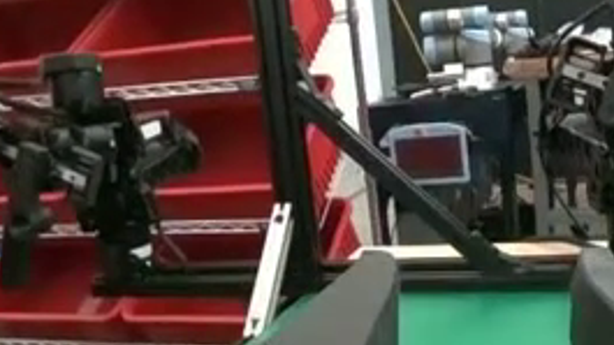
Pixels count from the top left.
1. Which one's nearer, point (x=376, y=24) or point (x=309, y=116)?
Point (x=309, y=116) is in front.
2. Which one's nearer, point (x=300, y=142) or point (x=140, y=61)?
Point (x=300, y=142) is in front.
3. Which one's nearer, point (x=133, y=89) or point (x=471, y=26)?
Point (x=133, y=89) is in front.
4. Estimate depth: point (x=184, y=33). Use m.
About 2.13 metres from the camera.
5. How long would a straight line from point (x=184, y=33) to point (x=471, y=26) be, in m?
~1.48 metres
6. Can you measure point (x=309, y=116) to point (x=300, y=142), in m?
0.03 metres
